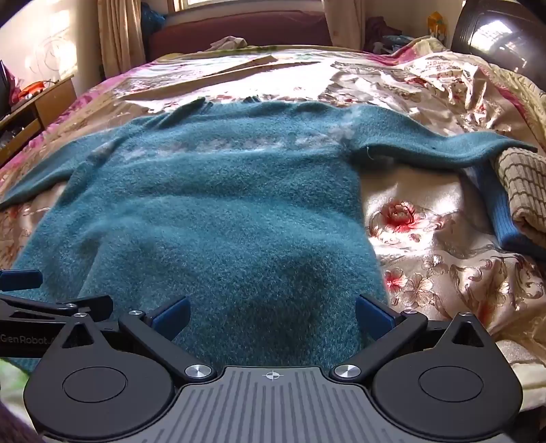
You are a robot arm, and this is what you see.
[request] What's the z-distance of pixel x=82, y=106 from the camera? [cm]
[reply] 69cm
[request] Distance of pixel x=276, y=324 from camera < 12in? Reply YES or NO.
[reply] YES
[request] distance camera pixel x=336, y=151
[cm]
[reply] 28cm
